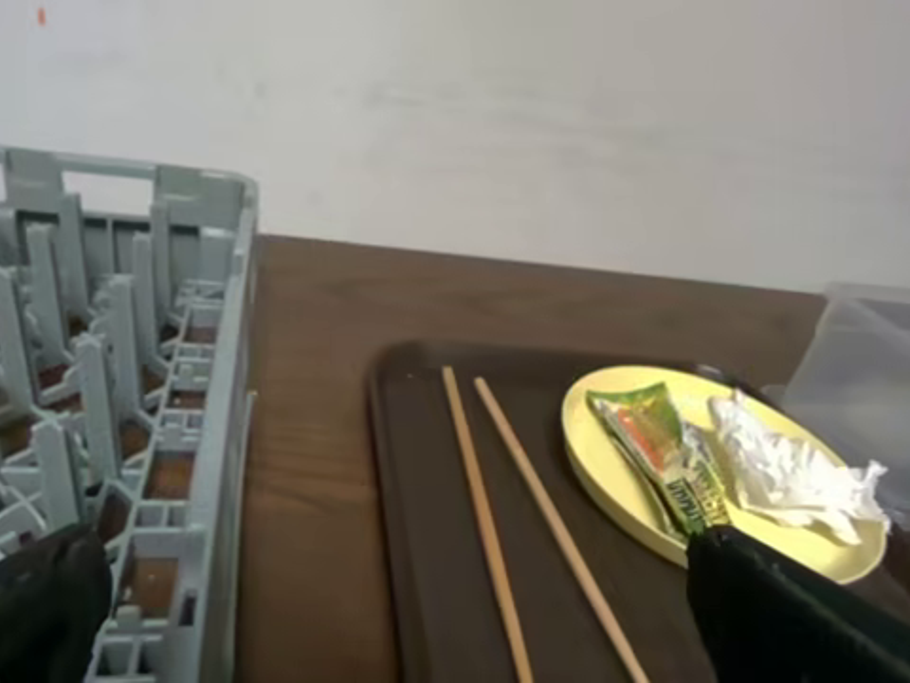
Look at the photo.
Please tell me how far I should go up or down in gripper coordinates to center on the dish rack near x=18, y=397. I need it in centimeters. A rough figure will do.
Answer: The TCP, moving up or down in gripper coordinates to center on the dish rack near x=18, y=397, needs to go 9 centimeters down.
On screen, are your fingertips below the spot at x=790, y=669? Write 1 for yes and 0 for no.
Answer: 0.
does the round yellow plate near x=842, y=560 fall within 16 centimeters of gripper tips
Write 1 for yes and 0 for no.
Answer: 0
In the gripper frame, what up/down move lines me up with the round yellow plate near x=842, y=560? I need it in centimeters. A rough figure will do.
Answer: In the gripper frame, the vertical correction needed to align with the round yellow plate near x=842, y=560 is 18 centimeters down.
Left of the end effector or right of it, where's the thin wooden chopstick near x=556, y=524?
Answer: Right for the thin wooden chopstick near x=556, y=524.
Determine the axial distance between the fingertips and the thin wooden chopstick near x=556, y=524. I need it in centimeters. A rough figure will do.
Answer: 18 centimeters from the fingertips.
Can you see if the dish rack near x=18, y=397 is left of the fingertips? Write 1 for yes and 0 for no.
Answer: 1
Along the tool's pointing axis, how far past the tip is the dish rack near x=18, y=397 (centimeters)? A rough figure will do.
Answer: That'd be 20 centimeters.
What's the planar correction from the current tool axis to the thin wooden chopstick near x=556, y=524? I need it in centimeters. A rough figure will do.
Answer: It's 9 centimeters to the right and 16 centimeters down.
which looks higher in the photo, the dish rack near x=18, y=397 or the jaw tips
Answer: The dish rack near x=18, y=397 is higher in the photo.
